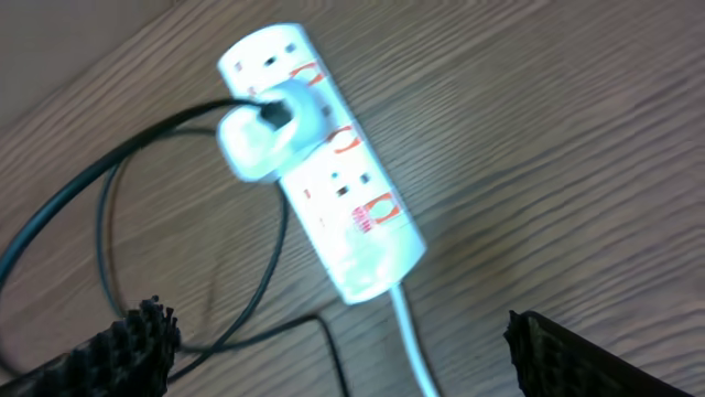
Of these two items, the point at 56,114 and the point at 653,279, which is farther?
the point at 56,114

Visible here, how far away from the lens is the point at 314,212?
25.2 centimetres

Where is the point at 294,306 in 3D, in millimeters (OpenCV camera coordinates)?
(-42, 84, 275)

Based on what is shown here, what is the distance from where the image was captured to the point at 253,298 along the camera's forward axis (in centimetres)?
27.8

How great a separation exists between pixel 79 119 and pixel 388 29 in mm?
284

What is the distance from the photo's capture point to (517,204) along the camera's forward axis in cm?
24.9

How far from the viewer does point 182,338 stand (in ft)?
0.957

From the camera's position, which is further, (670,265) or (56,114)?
(56,114)

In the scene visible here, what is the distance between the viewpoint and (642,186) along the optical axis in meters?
0.238

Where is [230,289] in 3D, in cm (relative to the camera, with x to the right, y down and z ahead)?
(-9.5, 7.4, 28.6)

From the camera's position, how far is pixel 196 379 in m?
0.287

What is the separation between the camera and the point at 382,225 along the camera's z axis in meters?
0.242

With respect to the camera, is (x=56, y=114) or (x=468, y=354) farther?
(x=56, y=114)

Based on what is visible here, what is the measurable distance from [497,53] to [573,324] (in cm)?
19.6

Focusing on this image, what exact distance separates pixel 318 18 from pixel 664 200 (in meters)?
0.279

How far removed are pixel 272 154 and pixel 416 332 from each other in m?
0.161

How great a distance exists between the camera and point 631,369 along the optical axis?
63mm
